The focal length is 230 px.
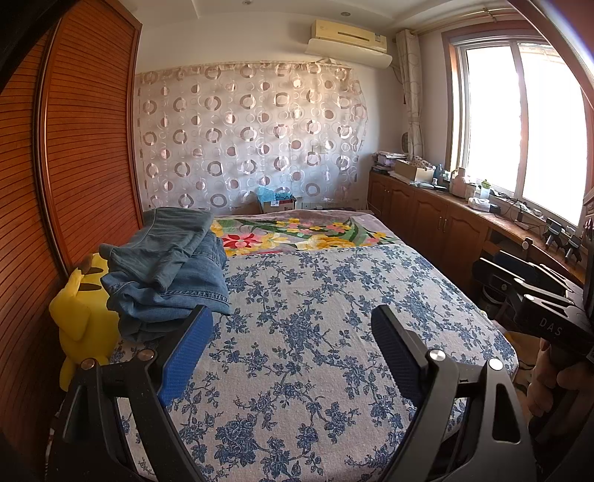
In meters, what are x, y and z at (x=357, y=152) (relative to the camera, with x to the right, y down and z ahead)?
(0.701, -1.029, 2.231)

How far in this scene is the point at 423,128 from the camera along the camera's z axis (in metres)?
1.86

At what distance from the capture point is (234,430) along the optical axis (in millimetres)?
192

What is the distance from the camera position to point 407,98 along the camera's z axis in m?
1.78

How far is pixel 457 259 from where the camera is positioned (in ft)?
4.40

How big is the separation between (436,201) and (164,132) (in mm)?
2487

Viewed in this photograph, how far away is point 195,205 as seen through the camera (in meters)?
2.16

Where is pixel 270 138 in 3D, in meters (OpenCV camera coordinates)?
(-0.212, -1.080, 2.049)

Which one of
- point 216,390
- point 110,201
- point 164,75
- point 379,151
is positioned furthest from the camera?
point 379,151

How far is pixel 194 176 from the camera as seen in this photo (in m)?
2.03

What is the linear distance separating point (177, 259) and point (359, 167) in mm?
2377

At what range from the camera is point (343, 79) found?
1858mm

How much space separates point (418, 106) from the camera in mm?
1755

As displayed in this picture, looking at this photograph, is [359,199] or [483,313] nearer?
[483,313]

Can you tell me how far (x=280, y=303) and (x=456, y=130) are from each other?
224.5 centimetres

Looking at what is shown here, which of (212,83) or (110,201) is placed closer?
(110,201)

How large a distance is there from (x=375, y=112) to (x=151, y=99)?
7.691 ft
